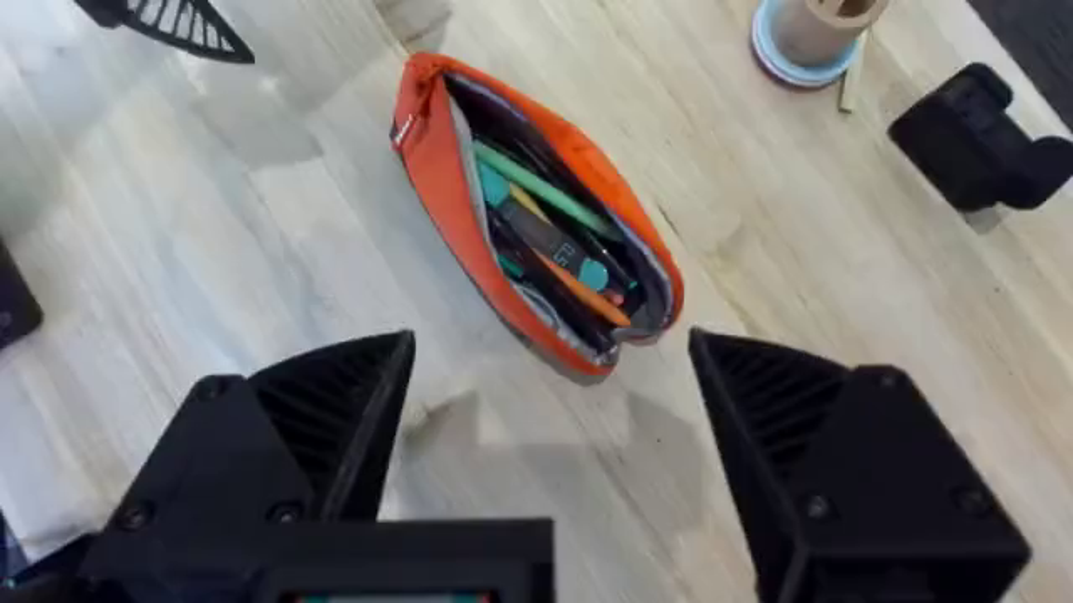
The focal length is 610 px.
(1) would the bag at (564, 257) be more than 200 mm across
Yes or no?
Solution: no
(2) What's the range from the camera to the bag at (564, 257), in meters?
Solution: ~0.386 m
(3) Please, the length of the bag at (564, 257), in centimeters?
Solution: ~21.3 cm
